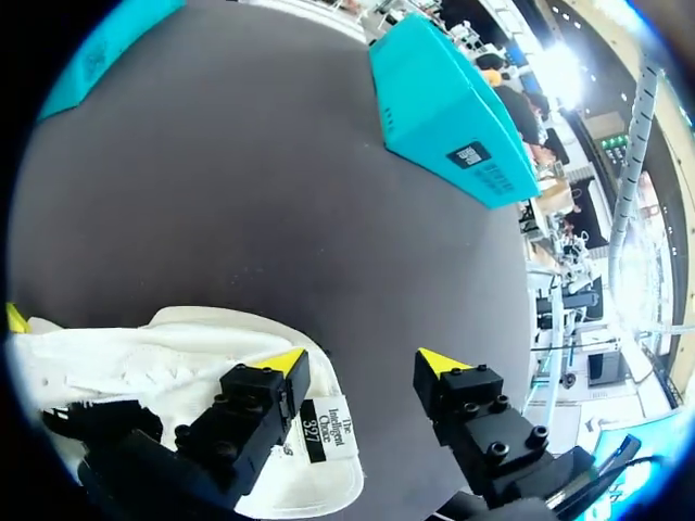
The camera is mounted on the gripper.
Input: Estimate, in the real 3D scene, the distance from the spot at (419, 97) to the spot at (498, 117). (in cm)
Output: 41.9cm
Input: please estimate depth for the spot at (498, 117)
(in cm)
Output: 43.8cm
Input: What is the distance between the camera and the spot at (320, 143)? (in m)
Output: 0.210m
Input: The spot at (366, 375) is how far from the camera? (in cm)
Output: 20.3cm
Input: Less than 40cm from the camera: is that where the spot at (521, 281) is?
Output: nope
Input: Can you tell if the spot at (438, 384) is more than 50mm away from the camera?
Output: yep
